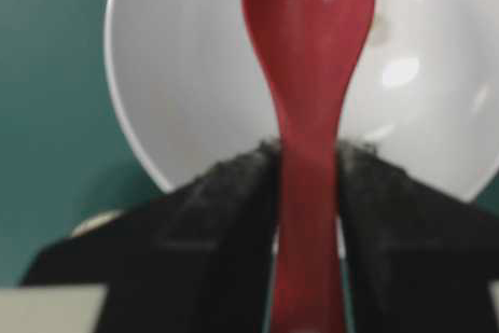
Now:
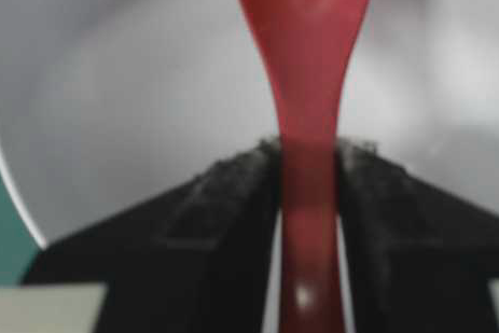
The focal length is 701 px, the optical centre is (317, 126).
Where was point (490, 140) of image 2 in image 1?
[440, 137]
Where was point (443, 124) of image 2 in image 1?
[407, 123]
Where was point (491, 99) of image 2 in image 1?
[445, 109]
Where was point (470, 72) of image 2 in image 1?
[433, 89]
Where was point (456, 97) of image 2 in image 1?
[420, 105]
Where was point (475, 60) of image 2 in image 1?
[438, 81]
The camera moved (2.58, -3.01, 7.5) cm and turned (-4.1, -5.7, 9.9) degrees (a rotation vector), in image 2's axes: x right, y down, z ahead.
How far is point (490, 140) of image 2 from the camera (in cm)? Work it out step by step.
Same point in image 1: (440, 137)
Lens distortion: small
Without the rotation = (440, 137) rotated by (4.1, 5.7, -9.9) degrees = (509, 59)
Parallax in y = 59 - 140 = -81 px
Pixels from centre = 59 - 126 = -67 px
Depth = (focal length × move down - pixels from centre × move ahead) / parallax = (701 × (-3.01) - (-67) × 7.5) / (-81) = (-2110.01 - (-502.5)) / (-81) = -1607.51 / (-81) = 19.8 cm
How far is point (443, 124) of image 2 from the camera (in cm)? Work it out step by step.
Same point in image 1: (407, 123)
Lens distortion: small
Without the rotation = (407, 123) rotated by (4.1, 5.7, -9.9) degrees = (473, 51)
Parallax in y = 51 - 124 = -73 px
Pixels from centre = 51 - 126 = -75 px
Depth = (focal length × move down - pixels from centre × move ahead) / parallax = (701 × (-3.01) - (-75) × 7.5) / (-73) = (-2110.01 - (-562.5)) / (-73) = -1547.51 / (-73) = 21.2 cm
